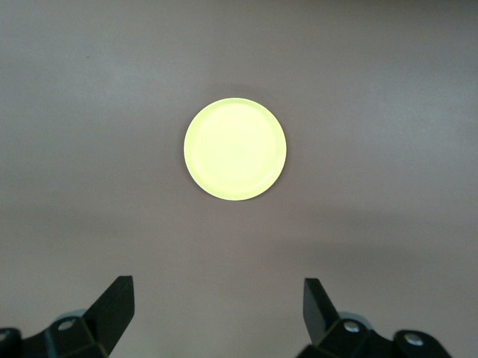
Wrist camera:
**In the wrist image, what vertical offset does the yellow plate @ (234, 141) have from the end effector's pointing axis? Roughly is fine.**
up 0.09 meters

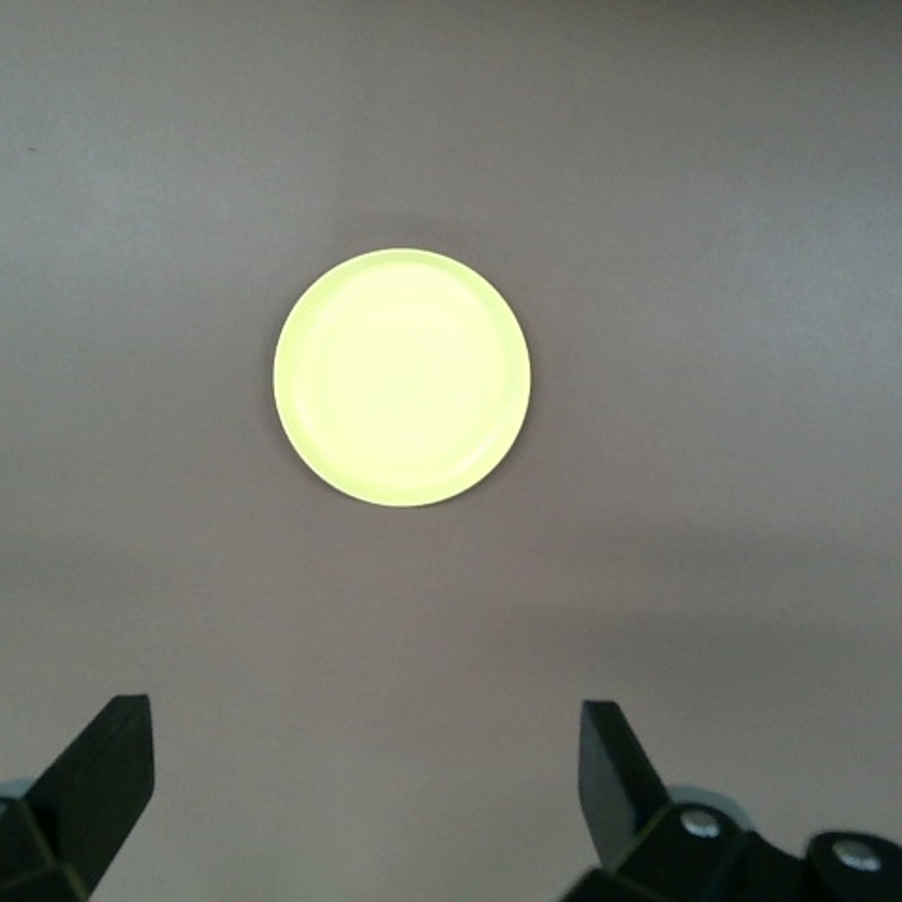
**In the wrist image, what vertical offset does the yellow plate @ (403, 357) have from the end effector's pointing axis? Roughly is fine.**
up 0.09 meters

